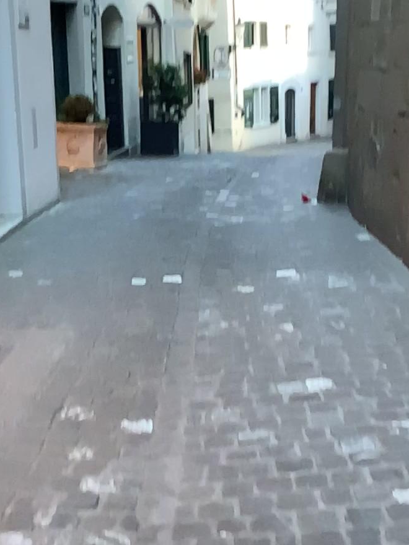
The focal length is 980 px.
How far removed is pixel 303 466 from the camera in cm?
291

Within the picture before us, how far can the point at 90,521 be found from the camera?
2.62 metres

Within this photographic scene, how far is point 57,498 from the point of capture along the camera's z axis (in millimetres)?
2760

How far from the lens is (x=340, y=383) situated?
3.64 m

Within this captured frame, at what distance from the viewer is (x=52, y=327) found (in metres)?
4.44

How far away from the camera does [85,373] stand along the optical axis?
3817 mm
